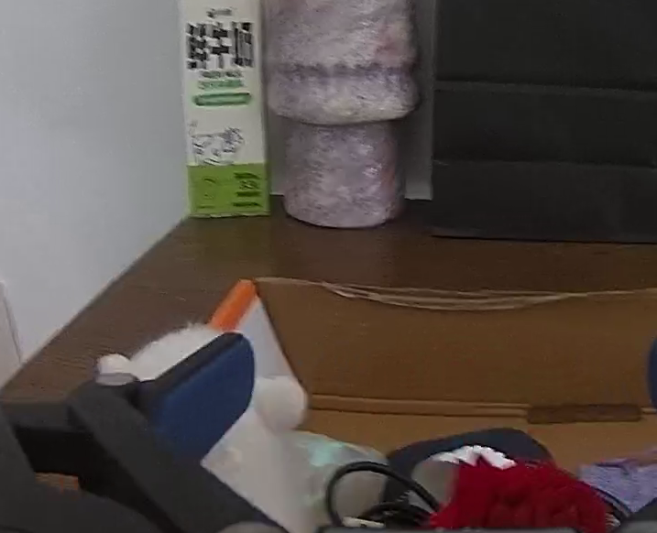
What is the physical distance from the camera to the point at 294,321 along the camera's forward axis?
12.94 inches

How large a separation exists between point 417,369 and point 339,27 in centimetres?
30.0

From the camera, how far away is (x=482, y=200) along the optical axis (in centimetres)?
54.5

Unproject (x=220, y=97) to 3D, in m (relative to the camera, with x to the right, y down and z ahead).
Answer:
(-0.097, -0.144, 0.583)

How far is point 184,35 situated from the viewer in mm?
562

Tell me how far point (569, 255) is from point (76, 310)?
0.61 metres

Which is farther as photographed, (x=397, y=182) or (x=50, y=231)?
(x=50, y=231)

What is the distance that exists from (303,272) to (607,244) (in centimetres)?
24.8

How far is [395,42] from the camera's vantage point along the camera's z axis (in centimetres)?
52.5

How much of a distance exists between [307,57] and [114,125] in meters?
0.30

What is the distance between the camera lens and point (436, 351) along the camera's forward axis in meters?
0.32

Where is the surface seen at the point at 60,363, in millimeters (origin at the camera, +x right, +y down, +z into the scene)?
(-165, 62, 396)

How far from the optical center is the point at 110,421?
90 millimetres

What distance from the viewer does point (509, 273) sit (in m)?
0.49

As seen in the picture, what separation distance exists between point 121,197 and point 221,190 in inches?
7.95

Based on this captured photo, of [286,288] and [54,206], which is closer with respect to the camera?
[286,288]

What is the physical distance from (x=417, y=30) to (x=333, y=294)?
32.8 cm

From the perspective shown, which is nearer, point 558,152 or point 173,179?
point 558,152

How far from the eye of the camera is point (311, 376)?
0.34 meters

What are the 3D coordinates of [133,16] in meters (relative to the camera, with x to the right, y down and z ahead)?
(-0.216, -0.256, 0.674)

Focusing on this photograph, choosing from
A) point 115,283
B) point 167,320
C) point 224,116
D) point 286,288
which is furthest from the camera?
point 224,116

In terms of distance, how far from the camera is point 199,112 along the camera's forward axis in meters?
0.59

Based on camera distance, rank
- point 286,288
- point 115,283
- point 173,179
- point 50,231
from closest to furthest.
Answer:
point 286,288 → point 115,283 → point 173,179 → point 50,231
